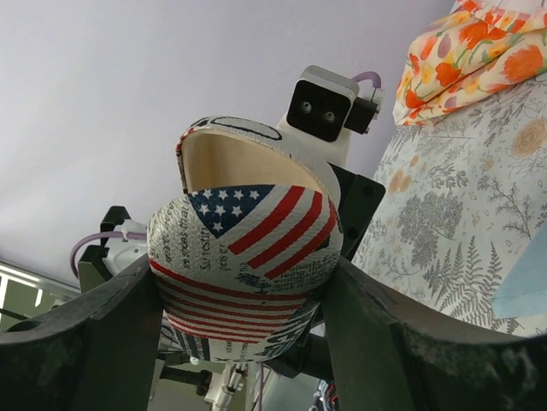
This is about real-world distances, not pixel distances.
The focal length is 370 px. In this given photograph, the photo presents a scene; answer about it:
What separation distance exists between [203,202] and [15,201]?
3.051 ft

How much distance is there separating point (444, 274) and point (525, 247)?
108mm

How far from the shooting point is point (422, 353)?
0.211 ft

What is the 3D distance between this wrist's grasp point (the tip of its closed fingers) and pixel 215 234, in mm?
41

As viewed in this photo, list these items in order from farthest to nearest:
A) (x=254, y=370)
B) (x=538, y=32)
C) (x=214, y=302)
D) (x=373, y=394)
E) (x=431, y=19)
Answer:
(x=254, y=370), (x=431, y=19), (x=538, y=32), (x=214, y=302), (x=373, y=394)

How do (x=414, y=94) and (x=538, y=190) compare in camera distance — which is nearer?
(x=538, y=190)

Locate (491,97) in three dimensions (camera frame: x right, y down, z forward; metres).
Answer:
(0.264, -0.132, 0.468)

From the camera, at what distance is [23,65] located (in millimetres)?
734

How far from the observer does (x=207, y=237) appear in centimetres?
11.0

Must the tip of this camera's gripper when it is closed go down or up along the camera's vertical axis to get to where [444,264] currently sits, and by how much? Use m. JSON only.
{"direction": "down", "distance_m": 0.047}

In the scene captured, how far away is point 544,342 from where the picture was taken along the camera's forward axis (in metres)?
0.043

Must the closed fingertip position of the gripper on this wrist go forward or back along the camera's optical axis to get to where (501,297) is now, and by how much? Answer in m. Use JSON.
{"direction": "forward", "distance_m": 0.190}

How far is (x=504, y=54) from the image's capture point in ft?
1.349

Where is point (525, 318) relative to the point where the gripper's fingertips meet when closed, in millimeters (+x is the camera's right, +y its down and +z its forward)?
(215, 72, 163)

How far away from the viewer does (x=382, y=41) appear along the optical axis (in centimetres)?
72.9

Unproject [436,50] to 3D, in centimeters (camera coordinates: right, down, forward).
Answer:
(21.2, -20.3, 50.0)

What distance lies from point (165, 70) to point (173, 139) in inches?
5.52

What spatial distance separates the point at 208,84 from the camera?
748mm

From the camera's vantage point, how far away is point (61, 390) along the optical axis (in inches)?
2.40

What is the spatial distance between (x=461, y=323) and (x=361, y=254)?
24.60 inches

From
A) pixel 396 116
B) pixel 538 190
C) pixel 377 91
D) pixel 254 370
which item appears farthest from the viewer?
pixel 254 370

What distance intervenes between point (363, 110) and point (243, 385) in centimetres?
142.7

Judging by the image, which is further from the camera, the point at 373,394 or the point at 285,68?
the point at 285,68

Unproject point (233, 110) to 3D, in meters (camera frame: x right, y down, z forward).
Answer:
(-0.084, -0.196, 0.764)

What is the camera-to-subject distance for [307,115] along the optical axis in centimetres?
26.7

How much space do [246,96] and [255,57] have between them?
2.99 inches
